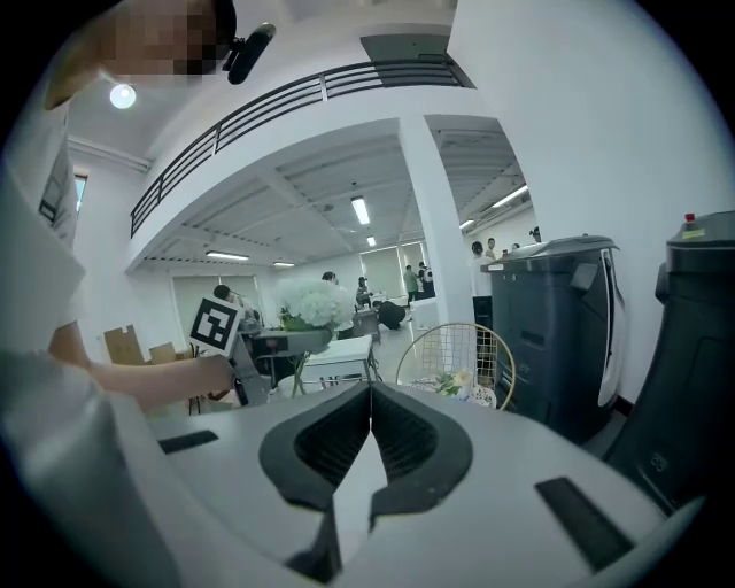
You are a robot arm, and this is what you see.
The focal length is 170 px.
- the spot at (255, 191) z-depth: 188.9 cm
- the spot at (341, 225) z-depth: 409.7 cm
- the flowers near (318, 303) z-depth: 21.6 cm
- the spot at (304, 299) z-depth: 21.6 cm
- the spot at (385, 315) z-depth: 398.4 cm
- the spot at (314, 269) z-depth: 492.5 cm
